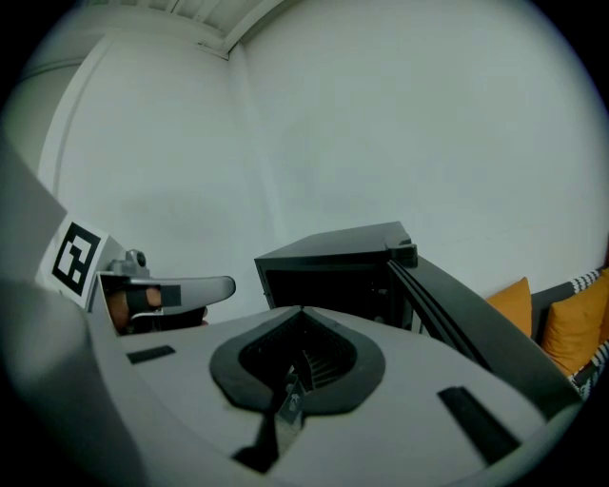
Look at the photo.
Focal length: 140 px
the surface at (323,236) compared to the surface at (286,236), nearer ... surface at (323,236)
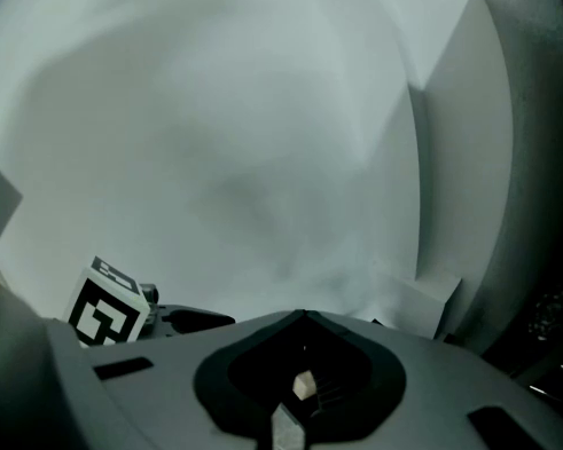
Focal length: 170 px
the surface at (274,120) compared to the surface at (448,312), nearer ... surface at (274,120)
